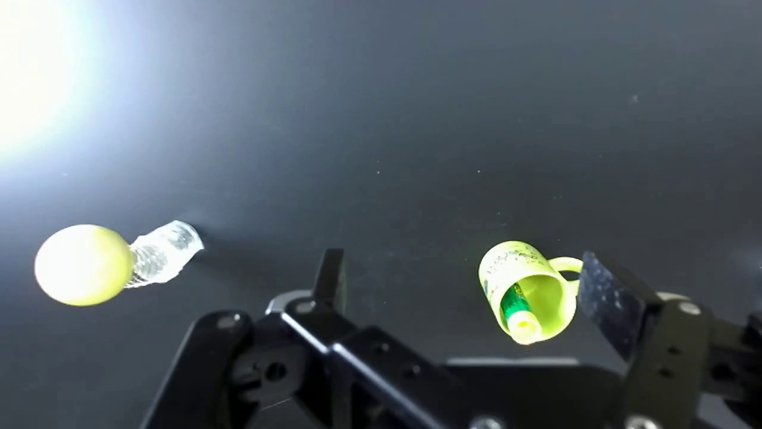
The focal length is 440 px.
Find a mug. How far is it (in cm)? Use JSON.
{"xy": [514, 264], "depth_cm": 49.3}
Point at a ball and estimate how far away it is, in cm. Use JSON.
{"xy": [83, 261], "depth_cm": 37.9}
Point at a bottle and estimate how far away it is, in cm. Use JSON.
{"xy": [168, 246], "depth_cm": 48.3}
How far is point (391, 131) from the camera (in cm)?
51.3
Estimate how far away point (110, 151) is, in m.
0.52
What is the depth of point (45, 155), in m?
0.52
